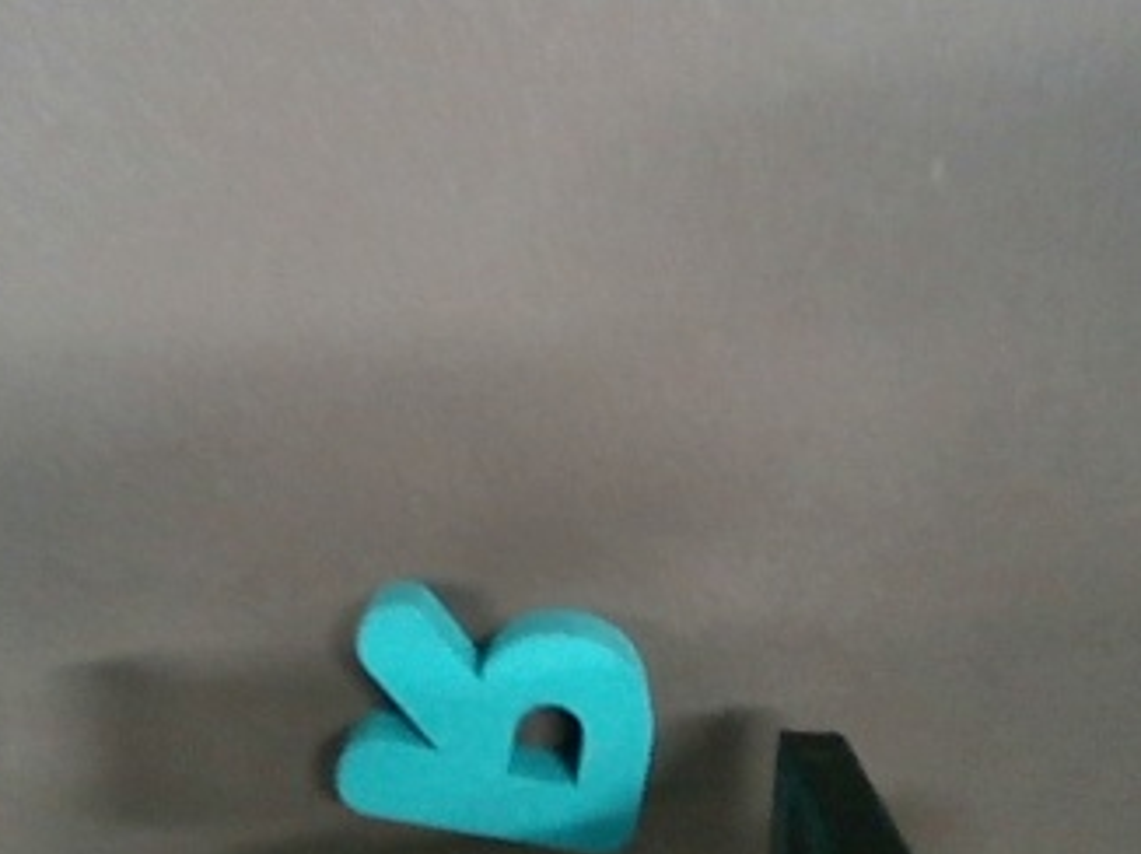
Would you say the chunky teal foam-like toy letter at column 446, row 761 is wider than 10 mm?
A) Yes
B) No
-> A)
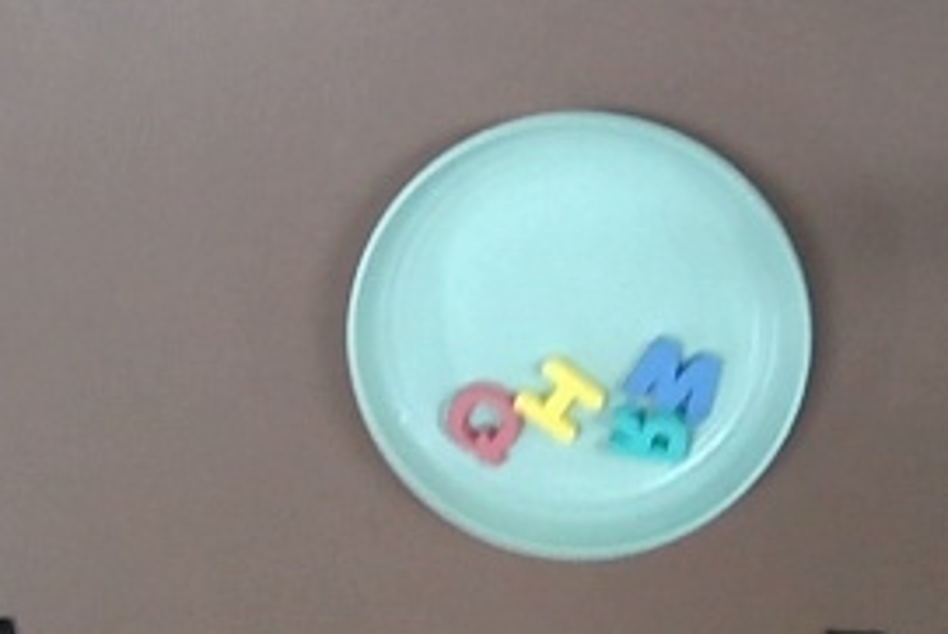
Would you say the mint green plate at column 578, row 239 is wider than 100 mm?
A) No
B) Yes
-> B)
